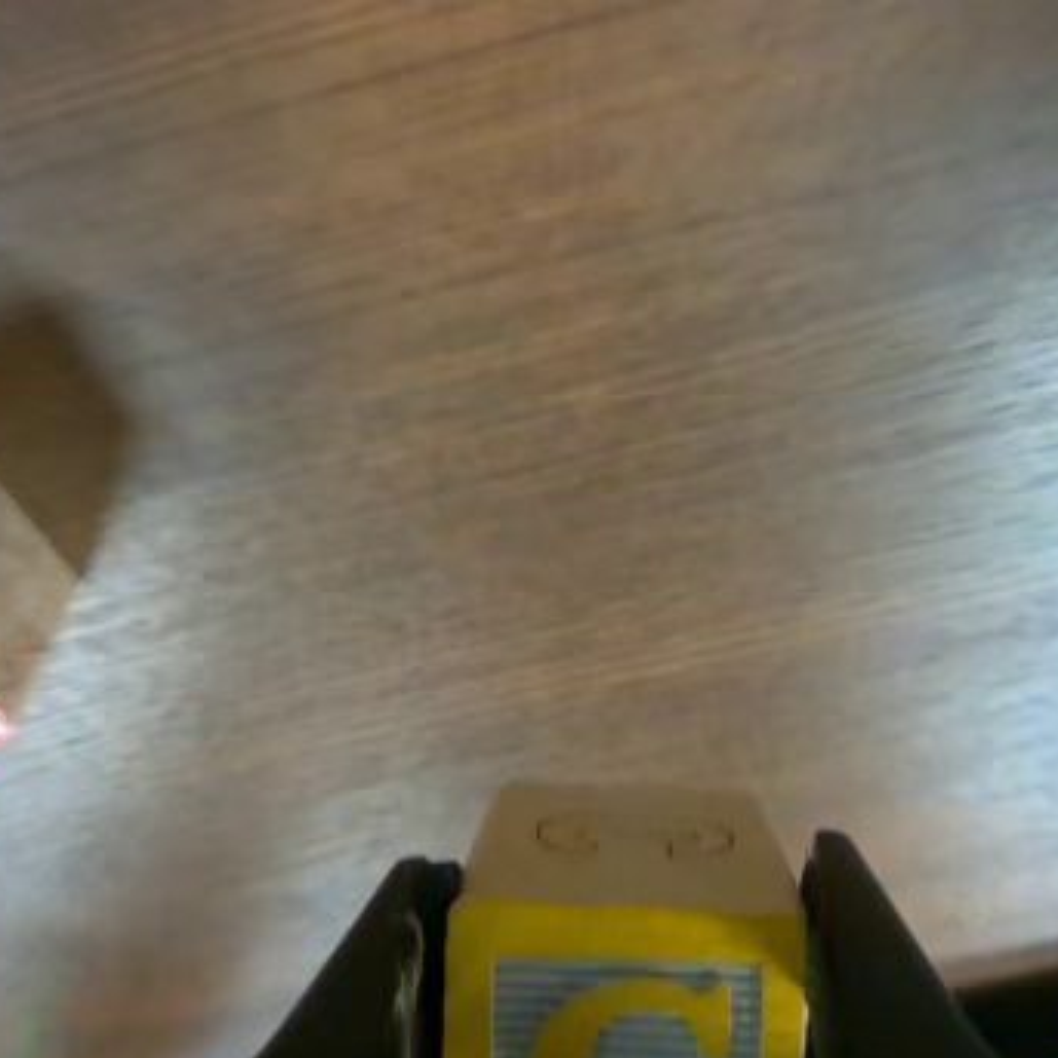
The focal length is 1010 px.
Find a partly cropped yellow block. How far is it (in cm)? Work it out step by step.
Location: (630, 911)
Edges: (448, 948), (803, 948)
Span in the image = 803 - 448 = 355 px
Actual span ≈ 3.0 cm
Depth = focal length * actual span / span in the image = 1010 * 3.0 / 355 = 8.5 cm
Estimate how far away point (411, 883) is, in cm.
8.7
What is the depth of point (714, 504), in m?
0.16
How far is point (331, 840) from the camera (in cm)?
20.2
